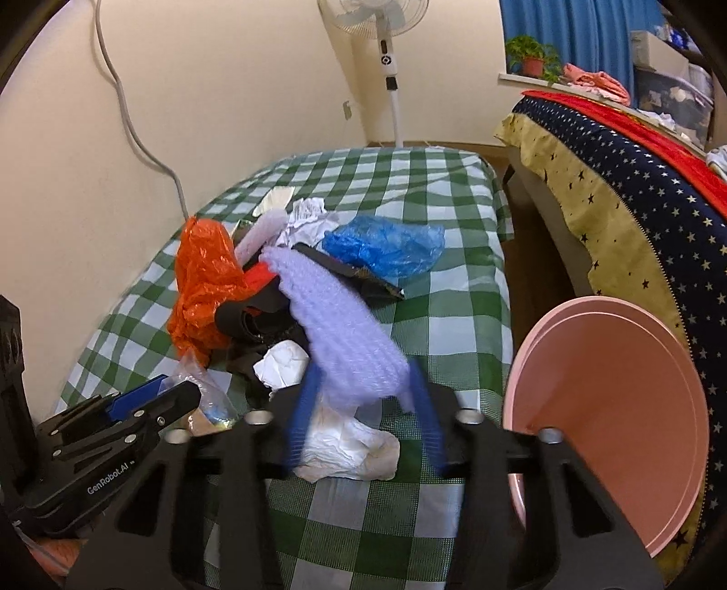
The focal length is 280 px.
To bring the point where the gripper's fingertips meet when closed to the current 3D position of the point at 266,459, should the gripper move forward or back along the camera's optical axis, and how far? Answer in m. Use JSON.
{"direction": "back", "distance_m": 0.067}

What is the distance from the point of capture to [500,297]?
0.20 meters

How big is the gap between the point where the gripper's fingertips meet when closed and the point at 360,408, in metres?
0.05

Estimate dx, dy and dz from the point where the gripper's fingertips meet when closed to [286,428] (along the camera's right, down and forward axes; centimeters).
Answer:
(-2.4, 0.2, -5.5)

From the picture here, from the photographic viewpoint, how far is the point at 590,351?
0.716 ft

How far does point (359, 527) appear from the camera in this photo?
4.36 inches

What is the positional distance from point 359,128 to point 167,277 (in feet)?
4.29

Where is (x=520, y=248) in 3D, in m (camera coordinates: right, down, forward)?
(0.515, -0.165, 0.801)

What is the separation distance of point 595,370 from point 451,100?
4.683 ft

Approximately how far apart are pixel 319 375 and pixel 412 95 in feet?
4.96

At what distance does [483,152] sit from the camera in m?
1.27

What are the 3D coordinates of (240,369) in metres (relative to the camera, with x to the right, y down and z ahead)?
(-0.075, 0.043, 0.155)

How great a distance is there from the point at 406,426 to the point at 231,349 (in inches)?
4.74

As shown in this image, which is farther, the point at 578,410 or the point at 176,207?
the point at 176,207

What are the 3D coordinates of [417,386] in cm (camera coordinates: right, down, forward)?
(2.0, 3.3, 9.9)

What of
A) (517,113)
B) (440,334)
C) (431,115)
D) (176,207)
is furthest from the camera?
(431,115)

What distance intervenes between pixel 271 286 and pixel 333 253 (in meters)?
0.08

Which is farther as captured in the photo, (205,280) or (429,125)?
(429,125)

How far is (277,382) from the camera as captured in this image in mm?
147

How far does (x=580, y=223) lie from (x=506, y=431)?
511mm

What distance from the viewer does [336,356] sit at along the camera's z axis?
12.7 cm

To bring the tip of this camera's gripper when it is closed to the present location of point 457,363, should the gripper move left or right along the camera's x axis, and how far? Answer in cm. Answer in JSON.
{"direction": "right", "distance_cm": 5.9}

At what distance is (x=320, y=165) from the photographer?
1.580 feet

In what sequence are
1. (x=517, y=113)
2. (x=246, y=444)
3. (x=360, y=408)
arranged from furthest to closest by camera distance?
(x=517, y=113), (x=360, y=408), (x=246, y=444)

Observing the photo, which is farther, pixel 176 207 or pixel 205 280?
pixel 176 207

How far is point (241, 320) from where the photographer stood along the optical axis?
0.15 meters

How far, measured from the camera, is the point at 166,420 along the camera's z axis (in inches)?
4.51
